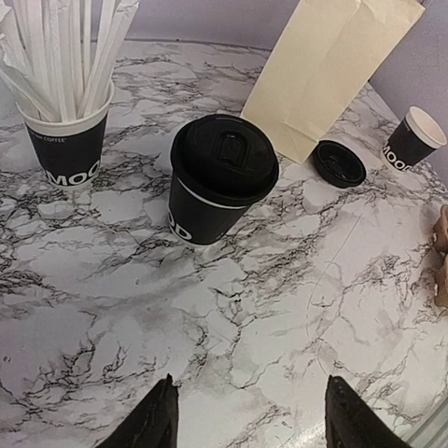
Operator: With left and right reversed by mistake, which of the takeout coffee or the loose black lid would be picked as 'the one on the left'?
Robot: the loose black lid
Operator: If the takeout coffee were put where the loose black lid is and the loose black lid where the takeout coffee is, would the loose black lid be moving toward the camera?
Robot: yes
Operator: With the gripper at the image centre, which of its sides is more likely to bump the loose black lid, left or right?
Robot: right
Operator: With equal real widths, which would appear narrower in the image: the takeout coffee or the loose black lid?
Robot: the loose black lid
